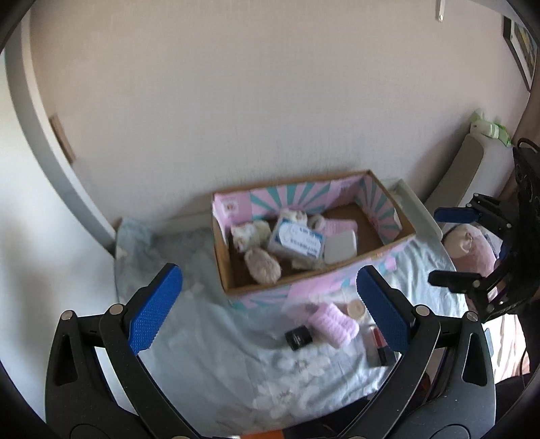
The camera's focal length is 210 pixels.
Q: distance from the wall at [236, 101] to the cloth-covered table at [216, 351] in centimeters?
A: 36.3
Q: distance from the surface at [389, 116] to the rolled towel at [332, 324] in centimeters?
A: 36.7
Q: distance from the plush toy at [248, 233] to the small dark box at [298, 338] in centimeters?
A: 18.6
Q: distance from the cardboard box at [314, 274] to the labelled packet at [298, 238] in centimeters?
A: 9.2
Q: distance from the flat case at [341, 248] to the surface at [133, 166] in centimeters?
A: 35.4
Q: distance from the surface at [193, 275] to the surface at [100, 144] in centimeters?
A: 27.0
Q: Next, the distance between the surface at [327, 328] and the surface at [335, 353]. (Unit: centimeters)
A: 5.3
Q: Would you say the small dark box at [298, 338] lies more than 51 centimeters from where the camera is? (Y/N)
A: N.
